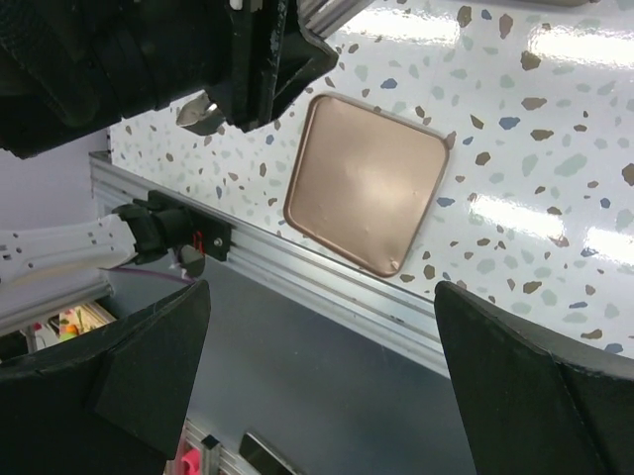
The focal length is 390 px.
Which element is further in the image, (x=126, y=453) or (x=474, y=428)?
(x=474, y=428)

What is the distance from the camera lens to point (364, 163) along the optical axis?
47.7cm

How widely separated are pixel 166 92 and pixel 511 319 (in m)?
0.181

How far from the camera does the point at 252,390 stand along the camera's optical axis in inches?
28.17

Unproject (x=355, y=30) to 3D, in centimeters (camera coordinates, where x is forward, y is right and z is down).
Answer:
(43.9, 3.4, -24.3)

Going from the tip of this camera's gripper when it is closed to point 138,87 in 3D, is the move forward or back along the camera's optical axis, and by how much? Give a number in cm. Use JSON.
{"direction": "forward", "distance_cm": 2.9}

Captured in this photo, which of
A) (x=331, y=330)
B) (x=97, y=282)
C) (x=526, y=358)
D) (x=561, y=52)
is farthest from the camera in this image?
(x=97, y=282)

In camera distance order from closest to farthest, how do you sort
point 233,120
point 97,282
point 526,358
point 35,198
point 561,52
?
point 526,358
point 233,120
point 561,52
point 35,198
point 97,282

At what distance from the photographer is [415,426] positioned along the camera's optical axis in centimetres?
54.0

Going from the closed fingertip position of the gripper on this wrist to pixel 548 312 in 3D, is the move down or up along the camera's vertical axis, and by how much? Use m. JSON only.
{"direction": "down", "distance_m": 0.055}

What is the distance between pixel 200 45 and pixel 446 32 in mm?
300

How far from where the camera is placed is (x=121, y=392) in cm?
8.5

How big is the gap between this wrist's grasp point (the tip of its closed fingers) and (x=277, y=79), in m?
0.149

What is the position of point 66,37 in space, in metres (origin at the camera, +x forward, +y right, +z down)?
(0.131, -0.088, -0.070)

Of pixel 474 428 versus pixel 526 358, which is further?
pixel 474 428

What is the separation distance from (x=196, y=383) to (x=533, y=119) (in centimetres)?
76.2

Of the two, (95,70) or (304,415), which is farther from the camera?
(304,415)

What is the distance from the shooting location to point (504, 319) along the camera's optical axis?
0.103 metres

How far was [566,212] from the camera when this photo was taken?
379 millimetres

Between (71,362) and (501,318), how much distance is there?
100 millimetres

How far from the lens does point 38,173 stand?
71.7cm

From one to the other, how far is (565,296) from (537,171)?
133 mm

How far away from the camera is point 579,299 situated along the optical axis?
394mm

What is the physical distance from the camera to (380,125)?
45.2 centimetres

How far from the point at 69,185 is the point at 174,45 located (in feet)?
2.444

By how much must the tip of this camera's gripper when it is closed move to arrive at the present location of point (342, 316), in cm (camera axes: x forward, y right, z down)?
(40.8, 2.6, 8.6)

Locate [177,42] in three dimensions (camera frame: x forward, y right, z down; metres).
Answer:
(0.179, -0.068, -0.094)
